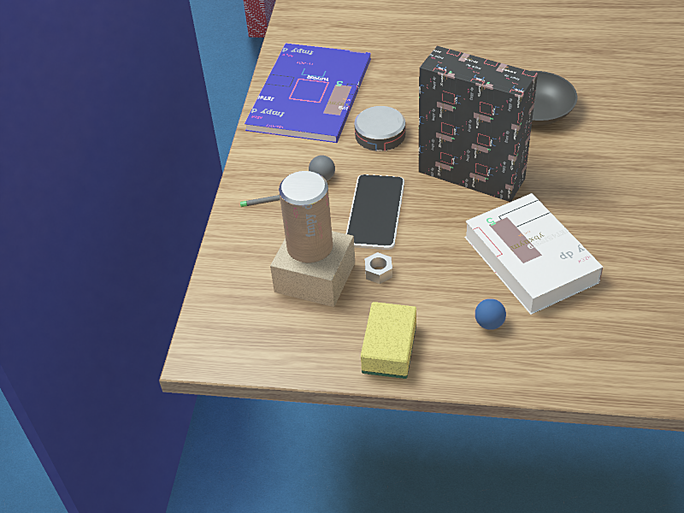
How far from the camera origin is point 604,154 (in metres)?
1.557

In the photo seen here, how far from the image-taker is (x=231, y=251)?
4.766 feet

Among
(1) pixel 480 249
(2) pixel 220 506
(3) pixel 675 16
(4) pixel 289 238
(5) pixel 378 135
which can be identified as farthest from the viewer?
(2) pixel 220 506

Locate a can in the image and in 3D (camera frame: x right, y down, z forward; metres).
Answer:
(306, 216), at (-0.047, -0.053, 1.276)

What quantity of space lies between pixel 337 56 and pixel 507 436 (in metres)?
0.974

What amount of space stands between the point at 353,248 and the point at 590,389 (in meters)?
0.388

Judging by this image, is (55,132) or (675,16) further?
(675,16)

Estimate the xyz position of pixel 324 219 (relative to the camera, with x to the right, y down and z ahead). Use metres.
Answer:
(-0.024, -0.050, 1.296)

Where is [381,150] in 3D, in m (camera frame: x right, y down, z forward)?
(0.066, -0.176, 1.582)

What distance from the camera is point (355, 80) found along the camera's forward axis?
1699 mm

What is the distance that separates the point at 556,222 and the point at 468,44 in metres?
0.512

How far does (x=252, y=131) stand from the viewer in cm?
164.2

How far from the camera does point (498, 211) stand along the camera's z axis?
1432mm

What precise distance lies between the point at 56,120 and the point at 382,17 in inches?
27.88

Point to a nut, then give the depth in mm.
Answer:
(378, 262), 1411 mm

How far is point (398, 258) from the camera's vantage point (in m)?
1.425

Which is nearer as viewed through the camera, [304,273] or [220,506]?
[304,273]

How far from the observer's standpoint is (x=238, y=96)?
3.100 m

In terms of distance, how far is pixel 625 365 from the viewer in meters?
1.274
